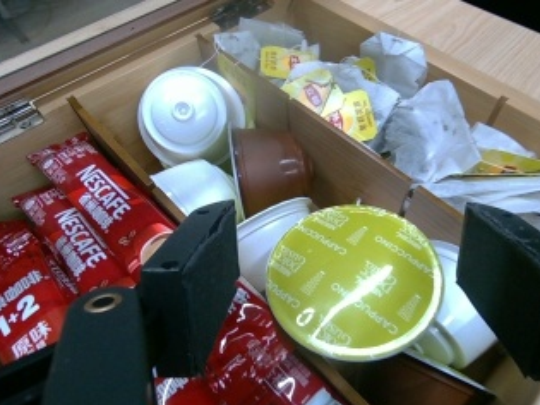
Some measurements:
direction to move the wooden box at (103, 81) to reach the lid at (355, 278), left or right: right
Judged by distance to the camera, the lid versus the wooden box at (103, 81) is closer.
